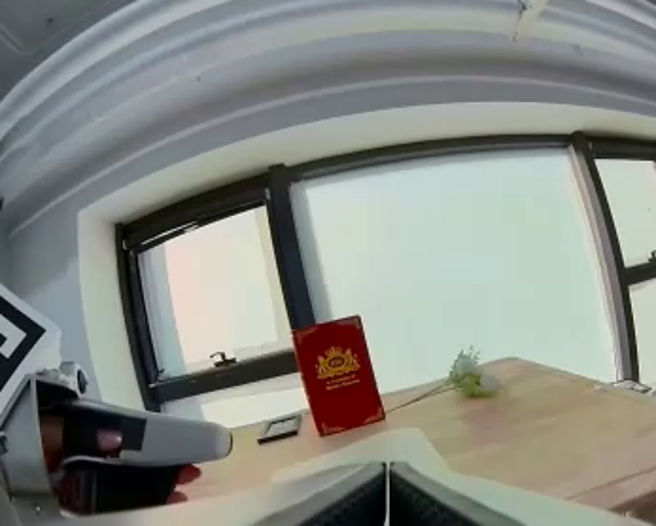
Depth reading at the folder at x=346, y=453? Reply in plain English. The camera's distance to the folder at x=346, y=453 comes out to 37.0cm.
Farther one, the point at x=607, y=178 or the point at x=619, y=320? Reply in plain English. From the camera's viewpoint, the farther of the point at x=607, y=178 and the point at x=619, y=320 is the point at x=607, y=178.
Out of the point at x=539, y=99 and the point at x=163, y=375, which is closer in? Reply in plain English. Comparing how far the point at x=539, y=99 and the point at x=163, y=375 are from the camera, the nearer is the point at x=539, y=99.
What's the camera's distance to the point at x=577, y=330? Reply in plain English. Seen from the camera, the point at x=577, y=330 lies at a depth of 113.2cm.
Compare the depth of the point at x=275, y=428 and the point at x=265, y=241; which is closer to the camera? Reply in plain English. Of the point at x=275, y=428 and the point at x=265, y=241, the shallower in depth is the point at x=275, y=428.
